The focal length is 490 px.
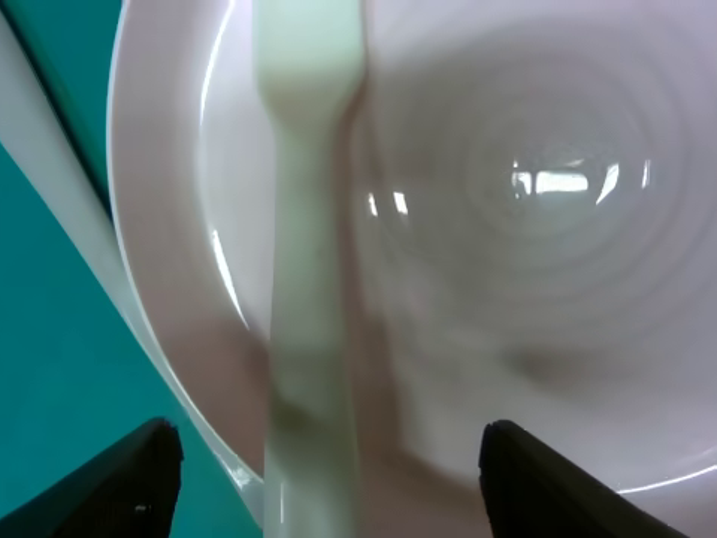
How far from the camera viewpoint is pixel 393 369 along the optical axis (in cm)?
12.2

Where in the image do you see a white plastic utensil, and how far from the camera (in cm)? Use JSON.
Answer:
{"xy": [302, 299], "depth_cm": 11.2}

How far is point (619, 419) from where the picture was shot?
0.114 m

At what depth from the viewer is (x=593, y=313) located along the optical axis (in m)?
0.111

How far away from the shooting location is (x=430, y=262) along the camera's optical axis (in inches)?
4.49

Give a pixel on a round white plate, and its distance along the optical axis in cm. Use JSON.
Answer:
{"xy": [572, 224], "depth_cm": 10.8}

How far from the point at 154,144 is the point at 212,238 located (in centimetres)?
2.6

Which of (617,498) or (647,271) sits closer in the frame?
(617,498)

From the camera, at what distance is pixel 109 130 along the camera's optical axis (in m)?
0.106

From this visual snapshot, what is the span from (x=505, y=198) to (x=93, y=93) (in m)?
0.111

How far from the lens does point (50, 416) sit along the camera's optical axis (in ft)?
0.493

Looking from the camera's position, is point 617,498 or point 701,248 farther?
point 701,248

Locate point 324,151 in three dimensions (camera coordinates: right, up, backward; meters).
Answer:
(-0.008, 0.027, -0.110)

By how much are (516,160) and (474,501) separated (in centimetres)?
8.5

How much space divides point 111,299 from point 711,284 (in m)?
0.147

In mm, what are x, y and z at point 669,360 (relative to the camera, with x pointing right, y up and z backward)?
(68, -20, -110)

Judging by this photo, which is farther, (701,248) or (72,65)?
(72,65)

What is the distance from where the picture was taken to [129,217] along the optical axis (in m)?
0.110

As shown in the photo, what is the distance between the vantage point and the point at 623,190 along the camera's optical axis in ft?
0.347
